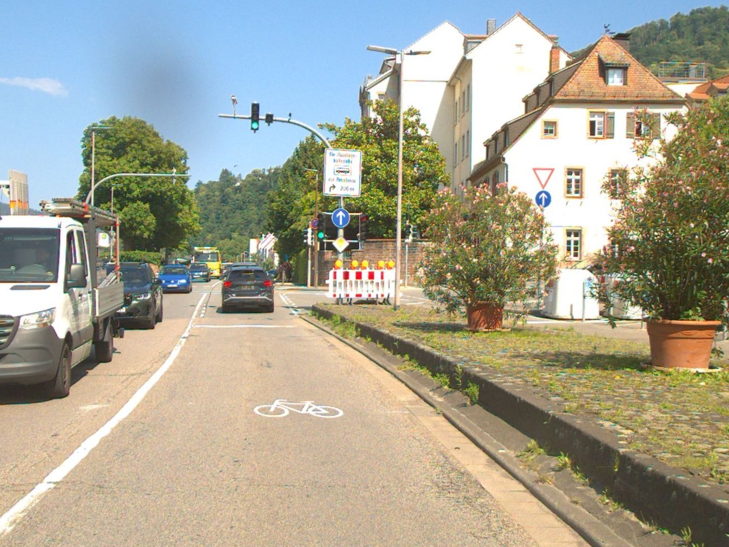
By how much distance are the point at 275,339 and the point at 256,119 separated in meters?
11.9

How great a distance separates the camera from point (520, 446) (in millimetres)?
7520

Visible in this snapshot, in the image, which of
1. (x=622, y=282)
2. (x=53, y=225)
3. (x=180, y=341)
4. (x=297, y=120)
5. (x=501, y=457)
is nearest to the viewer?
(x=501, y=457)

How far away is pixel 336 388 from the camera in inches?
455

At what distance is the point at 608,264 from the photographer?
10026 mm

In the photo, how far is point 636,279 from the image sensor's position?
33.2 feet

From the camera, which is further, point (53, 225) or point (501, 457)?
point (53, 225)

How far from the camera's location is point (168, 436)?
8.23 m

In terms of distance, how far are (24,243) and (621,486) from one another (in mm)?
9876

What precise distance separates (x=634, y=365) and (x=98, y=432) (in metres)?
6.08

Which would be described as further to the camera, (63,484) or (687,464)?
(63,484)

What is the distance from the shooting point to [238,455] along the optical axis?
721 centimetres

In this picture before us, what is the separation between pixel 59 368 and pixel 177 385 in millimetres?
1644

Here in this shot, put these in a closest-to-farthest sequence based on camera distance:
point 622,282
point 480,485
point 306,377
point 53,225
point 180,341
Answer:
point 480,485
point 622,282
point 53,225
point 306,377
point 180,341

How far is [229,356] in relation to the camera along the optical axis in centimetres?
1552

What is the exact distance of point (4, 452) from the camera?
7.44m

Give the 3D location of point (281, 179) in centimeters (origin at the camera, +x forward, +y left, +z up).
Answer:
(7516, 700, 759)

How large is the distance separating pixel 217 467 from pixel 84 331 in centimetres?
607

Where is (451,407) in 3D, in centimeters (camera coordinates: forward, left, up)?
(979, -94, -139)

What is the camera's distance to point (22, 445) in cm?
781

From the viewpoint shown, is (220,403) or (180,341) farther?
(180,341)

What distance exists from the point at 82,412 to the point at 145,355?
6342 mm

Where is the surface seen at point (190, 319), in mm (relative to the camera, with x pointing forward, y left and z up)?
(25809, 5074, -1282)
